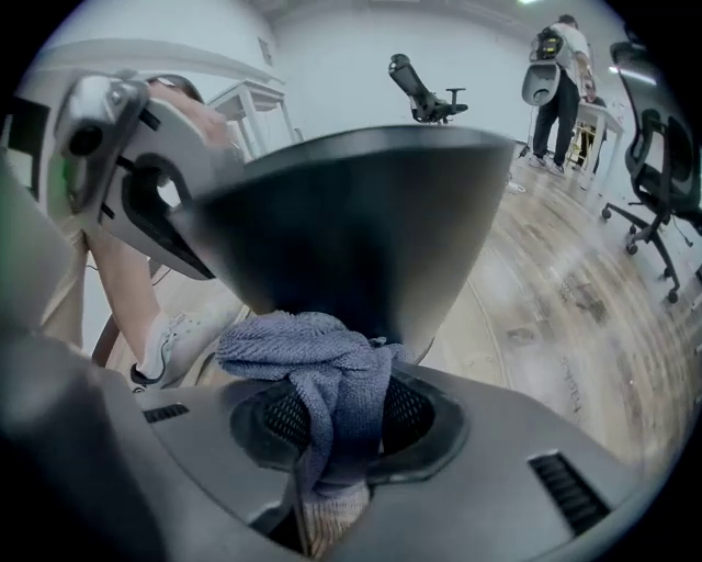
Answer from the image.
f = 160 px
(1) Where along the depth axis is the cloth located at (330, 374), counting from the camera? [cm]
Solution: 7.1 cm
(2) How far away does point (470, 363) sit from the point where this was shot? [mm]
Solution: 192 mm
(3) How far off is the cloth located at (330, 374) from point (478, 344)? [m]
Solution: 0.255 m
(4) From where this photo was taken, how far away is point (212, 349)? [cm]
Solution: 26.4 cm
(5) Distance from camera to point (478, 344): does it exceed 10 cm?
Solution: yes
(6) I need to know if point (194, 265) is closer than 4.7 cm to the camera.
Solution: no
